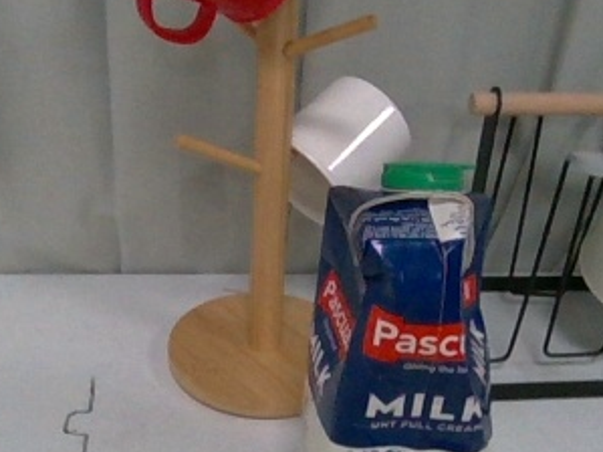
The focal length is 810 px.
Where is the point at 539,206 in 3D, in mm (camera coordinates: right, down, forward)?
(166, -13, 585)

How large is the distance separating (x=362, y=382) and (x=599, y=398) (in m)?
0.295

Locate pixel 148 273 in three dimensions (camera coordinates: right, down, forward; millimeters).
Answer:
(-119, 37, 615)

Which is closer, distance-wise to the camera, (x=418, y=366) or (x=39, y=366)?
(x=418, y=366)

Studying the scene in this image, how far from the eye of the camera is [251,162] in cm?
44.9

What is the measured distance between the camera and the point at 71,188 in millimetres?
554

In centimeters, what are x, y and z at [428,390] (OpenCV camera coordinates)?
(4.4, 5.8, 28.6)

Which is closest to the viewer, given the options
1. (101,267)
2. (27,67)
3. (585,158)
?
(585,158)

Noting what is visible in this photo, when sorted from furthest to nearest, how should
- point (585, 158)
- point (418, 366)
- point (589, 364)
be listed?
point (589, 364) → point (585, 158) → point (418, 366)

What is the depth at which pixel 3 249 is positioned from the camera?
582 mm

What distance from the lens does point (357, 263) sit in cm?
27.9

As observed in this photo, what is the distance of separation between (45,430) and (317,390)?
205mm

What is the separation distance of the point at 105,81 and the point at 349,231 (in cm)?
28.6

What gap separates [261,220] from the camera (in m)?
0.473

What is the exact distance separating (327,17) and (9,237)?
0.275 meters

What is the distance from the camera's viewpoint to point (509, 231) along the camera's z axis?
23.29 inches

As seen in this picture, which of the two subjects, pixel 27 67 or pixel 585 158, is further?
pixel 27 67

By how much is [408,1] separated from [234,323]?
0.761ft

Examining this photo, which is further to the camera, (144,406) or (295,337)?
(295,337)

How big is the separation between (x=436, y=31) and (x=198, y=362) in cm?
25.6

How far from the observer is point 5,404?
1.554ft

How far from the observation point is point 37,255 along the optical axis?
588mm

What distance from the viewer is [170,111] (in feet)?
1.719
